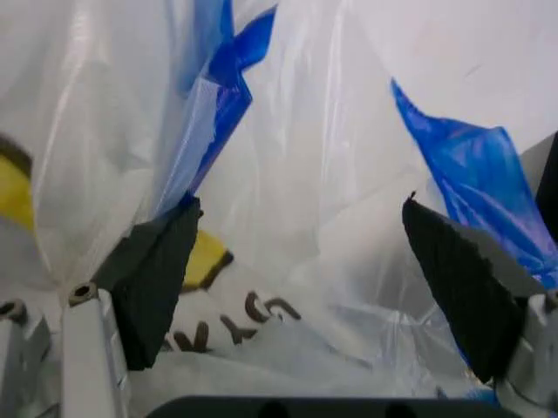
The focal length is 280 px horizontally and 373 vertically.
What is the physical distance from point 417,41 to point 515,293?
0.870 feet

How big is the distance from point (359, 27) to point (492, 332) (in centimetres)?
23.3

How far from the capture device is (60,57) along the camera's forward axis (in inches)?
7.20

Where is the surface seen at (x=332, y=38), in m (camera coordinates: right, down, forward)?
(0.050, -0.117, 0.258)

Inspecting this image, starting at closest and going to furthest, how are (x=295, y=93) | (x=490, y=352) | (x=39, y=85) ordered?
1. (x=490, y=352)
2. (x=39, y=85)
3. (x=295, y=93)

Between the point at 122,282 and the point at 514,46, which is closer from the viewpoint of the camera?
the point at 122,282

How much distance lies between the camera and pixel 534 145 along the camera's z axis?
0.47 meters

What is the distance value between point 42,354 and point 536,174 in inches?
26.35

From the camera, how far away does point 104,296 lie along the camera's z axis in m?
0.07

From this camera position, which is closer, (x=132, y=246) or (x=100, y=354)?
(x=100, y=354)

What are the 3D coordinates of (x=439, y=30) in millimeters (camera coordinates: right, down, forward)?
(162, -135, 282)

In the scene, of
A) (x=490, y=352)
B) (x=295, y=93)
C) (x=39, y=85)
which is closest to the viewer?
(x=490, y=352)

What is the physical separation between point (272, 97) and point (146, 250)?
20.5 cm

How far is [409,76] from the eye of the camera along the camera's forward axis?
31.1cm

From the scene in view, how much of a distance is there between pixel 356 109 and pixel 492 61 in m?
0.17

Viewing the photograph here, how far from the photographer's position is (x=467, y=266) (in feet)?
0.30

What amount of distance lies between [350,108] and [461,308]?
0.24 metres

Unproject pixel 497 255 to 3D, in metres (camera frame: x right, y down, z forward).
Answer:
(0.069, 0.011, 0.088)

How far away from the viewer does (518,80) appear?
0.36 m

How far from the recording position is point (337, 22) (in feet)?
0.82

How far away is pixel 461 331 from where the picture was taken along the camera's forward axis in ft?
0.31

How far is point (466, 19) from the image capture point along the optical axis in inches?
11.14
